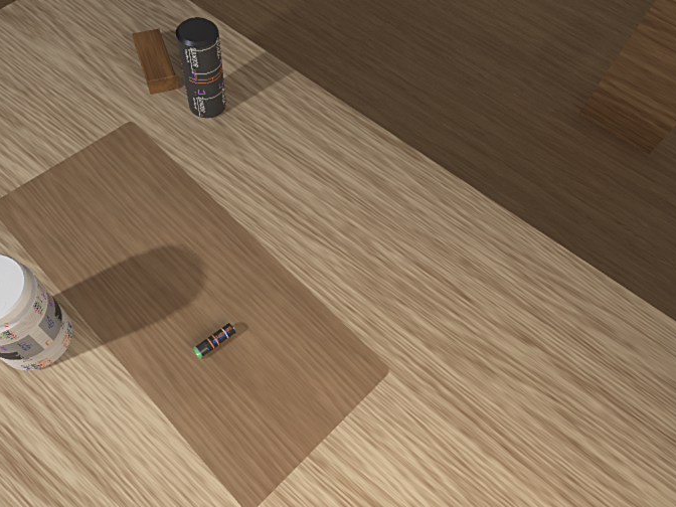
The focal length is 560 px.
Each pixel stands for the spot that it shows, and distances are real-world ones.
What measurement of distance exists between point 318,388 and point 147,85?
1.669 feet

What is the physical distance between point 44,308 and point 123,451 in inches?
6.59

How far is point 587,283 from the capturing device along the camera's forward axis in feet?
2.392

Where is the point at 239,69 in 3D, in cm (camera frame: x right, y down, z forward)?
(-14.9, -27.9, 85.0)

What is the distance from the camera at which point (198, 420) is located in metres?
0.597

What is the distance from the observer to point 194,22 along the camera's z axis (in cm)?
69.8

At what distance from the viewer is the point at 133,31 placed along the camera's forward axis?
2.845 feet

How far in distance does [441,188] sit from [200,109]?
35.1 centimetres

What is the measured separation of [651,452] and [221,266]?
53.2 centimetres

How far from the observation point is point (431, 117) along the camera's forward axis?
6.399ft

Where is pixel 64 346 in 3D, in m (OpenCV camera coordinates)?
(-0.300, 0.102, 0.608)

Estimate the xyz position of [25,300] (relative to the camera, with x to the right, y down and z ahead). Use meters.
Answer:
(-0.290, 0.043, 0.513)

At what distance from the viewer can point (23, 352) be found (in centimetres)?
55.6

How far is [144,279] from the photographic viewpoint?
669 millimetres

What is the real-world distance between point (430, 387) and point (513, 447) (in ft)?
0.351

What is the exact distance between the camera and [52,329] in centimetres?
57.1

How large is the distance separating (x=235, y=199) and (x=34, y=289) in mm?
280

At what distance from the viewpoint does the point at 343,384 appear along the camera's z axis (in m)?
0.632
